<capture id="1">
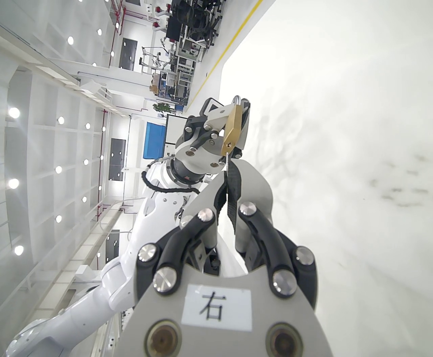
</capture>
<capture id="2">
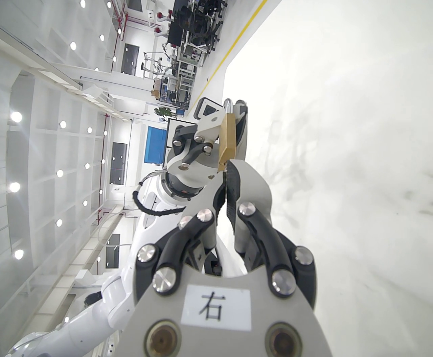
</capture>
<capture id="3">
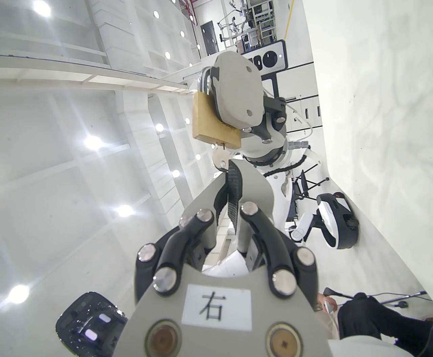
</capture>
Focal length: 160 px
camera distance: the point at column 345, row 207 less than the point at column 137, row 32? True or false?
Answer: true
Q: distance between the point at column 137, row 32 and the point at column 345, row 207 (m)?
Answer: 5.34
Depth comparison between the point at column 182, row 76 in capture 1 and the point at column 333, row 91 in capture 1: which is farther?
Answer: point at column 182, row 76 in capture 1
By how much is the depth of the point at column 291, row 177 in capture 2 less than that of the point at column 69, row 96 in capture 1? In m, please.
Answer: 3.65
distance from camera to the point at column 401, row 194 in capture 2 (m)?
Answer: 0.13
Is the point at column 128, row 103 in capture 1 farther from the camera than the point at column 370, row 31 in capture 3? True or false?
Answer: true
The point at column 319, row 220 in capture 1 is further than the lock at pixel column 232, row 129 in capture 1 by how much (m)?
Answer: 0.05
